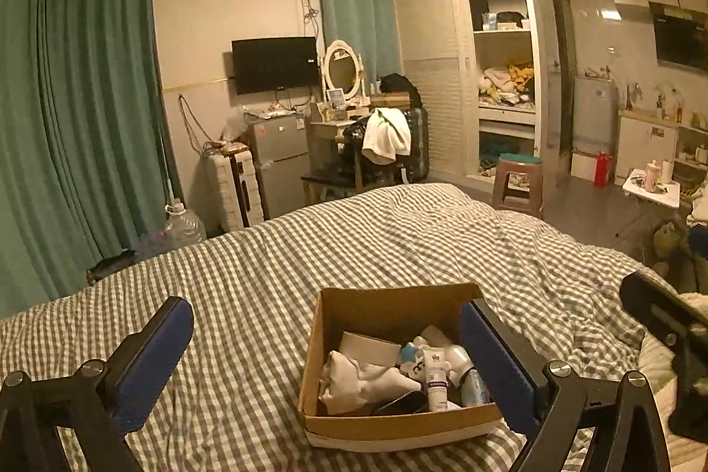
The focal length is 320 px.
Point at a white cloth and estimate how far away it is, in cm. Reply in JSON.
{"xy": [388, 132], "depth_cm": 163.8}
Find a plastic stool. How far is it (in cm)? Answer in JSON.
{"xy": [510, 165], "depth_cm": 191.6}
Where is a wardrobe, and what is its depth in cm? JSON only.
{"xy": [446, 53], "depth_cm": 255.8}
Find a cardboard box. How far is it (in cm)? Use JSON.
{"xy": [397, 316], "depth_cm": 41.6}
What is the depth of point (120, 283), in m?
0.618
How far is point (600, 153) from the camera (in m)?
2.384
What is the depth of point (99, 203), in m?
2.002
